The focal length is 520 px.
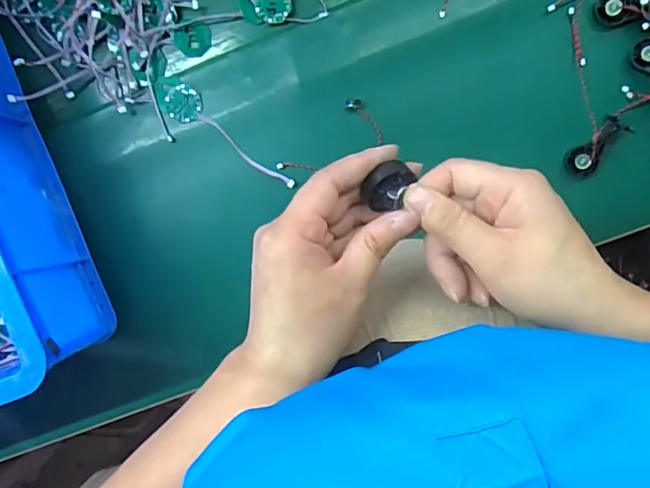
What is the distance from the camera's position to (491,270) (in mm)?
242

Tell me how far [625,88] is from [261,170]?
346 millimetres

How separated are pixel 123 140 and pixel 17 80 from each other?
119mm

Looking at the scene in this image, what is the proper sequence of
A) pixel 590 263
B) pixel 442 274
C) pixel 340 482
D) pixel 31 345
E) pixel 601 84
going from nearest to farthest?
1. pixel 340 482
2. pixel 590 263
3. pixel 442 274
4. pixel 31 345
5. pixel 601 84

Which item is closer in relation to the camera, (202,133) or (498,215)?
(498,215)

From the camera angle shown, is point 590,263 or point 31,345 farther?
point 31,345

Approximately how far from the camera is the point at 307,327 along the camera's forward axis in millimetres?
238

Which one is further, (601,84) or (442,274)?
(601,84)

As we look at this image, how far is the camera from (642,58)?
1.550 ft

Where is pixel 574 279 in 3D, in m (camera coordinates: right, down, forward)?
(0.112, 0.016, 0.232)

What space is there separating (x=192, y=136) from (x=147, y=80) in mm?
73

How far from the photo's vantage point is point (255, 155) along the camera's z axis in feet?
1.66

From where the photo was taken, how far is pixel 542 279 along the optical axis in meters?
0.23

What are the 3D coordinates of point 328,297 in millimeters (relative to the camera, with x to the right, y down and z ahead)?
(1, 25, 244)

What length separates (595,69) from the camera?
48.2cm

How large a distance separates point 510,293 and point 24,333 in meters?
0.34

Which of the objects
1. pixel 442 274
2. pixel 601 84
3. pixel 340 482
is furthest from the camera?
pixel 601 84

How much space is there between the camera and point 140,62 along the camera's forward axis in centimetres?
50.1

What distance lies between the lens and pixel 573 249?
23.4cm

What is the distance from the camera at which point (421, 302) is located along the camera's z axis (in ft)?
0.96

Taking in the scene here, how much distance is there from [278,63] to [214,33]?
0.07 m

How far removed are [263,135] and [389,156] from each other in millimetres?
257

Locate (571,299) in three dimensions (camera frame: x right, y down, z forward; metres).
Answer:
(0.111, 0.025, 0.231)
